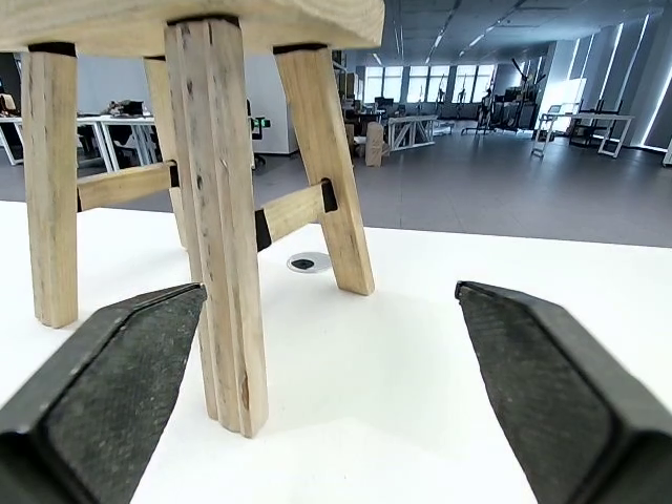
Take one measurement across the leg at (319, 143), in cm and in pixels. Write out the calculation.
Physical span ~ 20.7 cm
Endpoints: (302, 51), (348, 290)
Span in pixels = sqrt((348 - 302)**2 + (290 - 51)**2) = 243 px
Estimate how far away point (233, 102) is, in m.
0.136
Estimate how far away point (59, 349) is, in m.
0.059
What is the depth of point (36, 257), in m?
0.257
